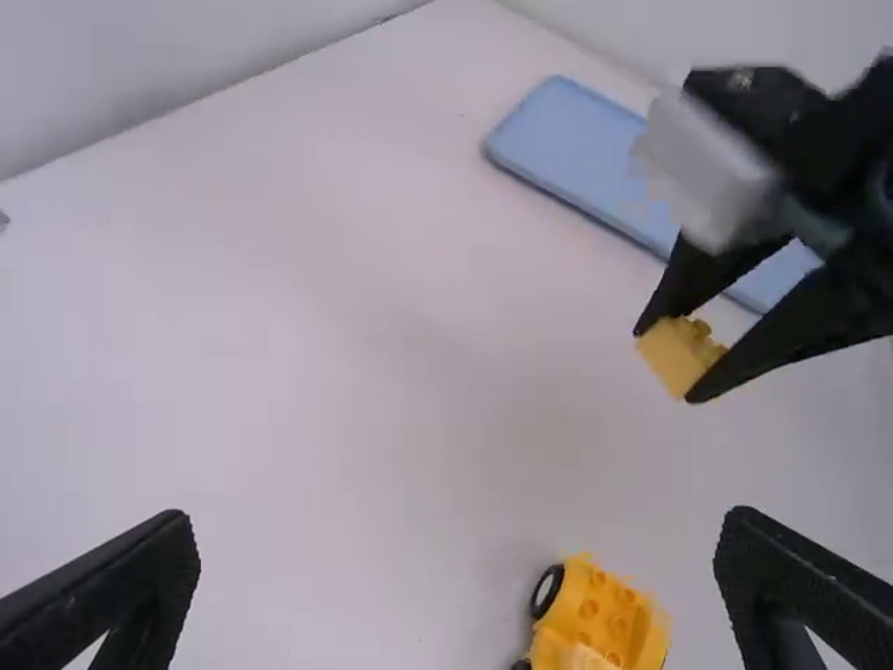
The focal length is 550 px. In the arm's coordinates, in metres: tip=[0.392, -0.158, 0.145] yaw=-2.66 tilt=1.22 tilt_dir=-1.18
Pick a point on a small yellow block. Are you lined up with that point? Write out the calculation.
Small yellow block: at (676, 355)
Going straight down, the gripper lands: below the image
Gap right in the image ≈ 0.109 m
Gap up in the image ≈ 0.114 m
Image right, in the arm's axes = (cos(yaw), sin(yaw)) = (cos(-2.66), sin(-2.66)) = (-0.886, -0.463)
Image up, in the arm's axes = (-sin(yaw), cos(yaw)) = (0.463, -0.886)
Move = gap right × image right + gap up × image up = 0.109 × (-0.886, -0.463) + 0.114 × (0.463, -0.886) = (-0.044, -0.151) m
Target = tip + move = (0.392, -0.158) + (-0.044, -0.151) = (0.348, -0.309) m
Distance to move = √((-0.044)² + (-0.151)²) = 0.157 m
Lined up (within 0.02 m)? 0.157 ≥ 0.02, so no
